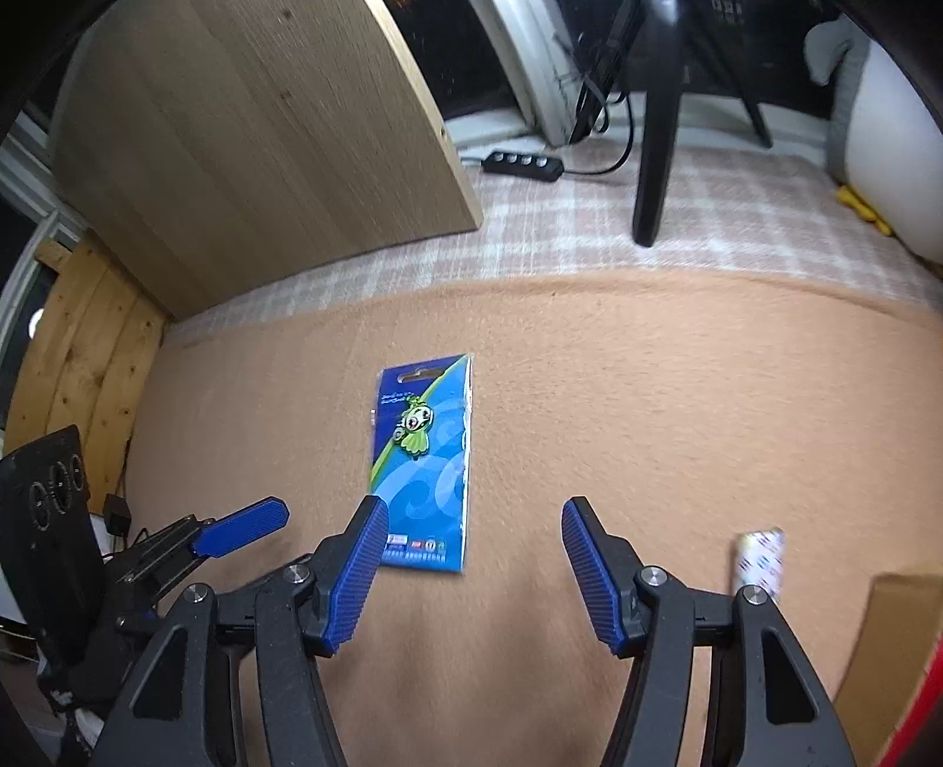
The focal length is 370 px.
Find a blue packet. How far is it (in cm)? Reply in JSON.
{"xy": [424, 400], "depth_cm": 19.1}
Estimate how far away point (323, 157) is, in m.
0.196
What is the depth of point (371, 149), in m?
0.189
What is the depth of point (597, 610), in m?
0.075
